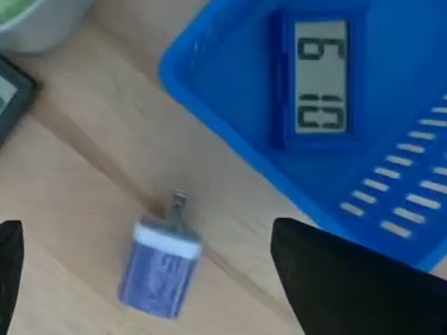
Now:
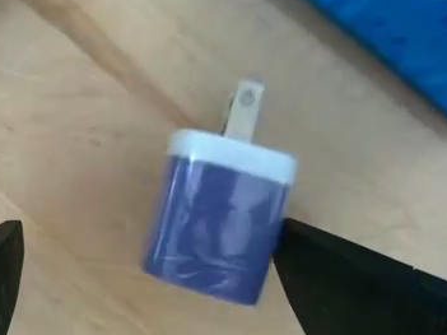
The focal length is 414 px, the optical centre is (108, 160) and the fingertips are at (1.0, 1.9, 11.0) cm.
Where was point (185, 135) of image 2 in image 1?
[140, 230]
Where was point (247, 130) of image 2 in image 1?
[177, 220]
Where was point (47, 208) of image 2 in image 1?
[66, 253]
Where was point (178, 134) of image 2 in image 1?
[137, 227]
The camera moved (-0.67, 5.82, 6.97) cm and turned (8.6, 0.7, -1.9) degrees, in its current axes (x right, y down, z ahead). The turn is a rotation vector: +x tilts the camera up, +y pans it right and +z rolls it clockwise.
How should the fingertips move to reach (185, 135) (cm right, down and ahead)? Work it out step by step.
In image 1: (140, 230)
Lens distortion: small
Corrected for the turn = (140, 230) rotated by (-8.6, -0.7, 1.9) degrees = (133, 297)
Shift in y = 297 - 135 = 162 px
Pixels from centre = 297 - 160 = 137 px
Depth = (focal length · move down - pixels from centre · move ahead) / shift = (414 · 5.82 - 137 · 6.97) / 162 = (2409.48 - 954.89) / 162 = 1454.59 / 162 = 9.0 cm
Right of the camera = (x - centre x) · depth / focal length = (185 - 108) · 9.0 / 414 = 1.7 cm
Down from the camera = (y - centre y) · depth / focal length = (135 - 160) · 9.0 / 414 = -0.5 cm
Offset = (right, down, depth) - fingertips = (1.7, -0.5, 9.0) - (1.0, 1.9, 11.0) = (0.7, -2.4, -2.0) cm
Would closing now pinch that exact spot? no
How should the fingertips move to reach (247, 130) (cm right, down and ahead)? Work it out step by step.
In image 1: (177, 220)
Lens distortion: small
Corrected for the turn = (177, 220) rotated by (-8.6, -0.7, 1.9) degrees = (171, 287)
Shift in y = 287 - 130 = 157 px
Pixels from centre = 287 - 160 = 127 px
Depth = (focal length · move down - pixels from centre · move ahead) / shift = (414 · 5.82 - 127 · 6.97) / 157 = (2409.48 - 885.19) / 157 = 1524.29 / 157 = 9.7 cm
Right of the camera = (x - centre x) · depth / focal length = (247 - 108) · 9.7 / 414 = 3.3 cm
Down from the camera = (y - centre y) · depth / focal length = (130 - 160) · 9.7 / 414 = -0.7 cm
Offset = (right, down, depth) - fingertips = (3.3, -0.7, 9.7) - (1.0, 1.9, 11.0) = (2.3, -2.6, -1.3) cm
Would closing now pinch that exact spot? no
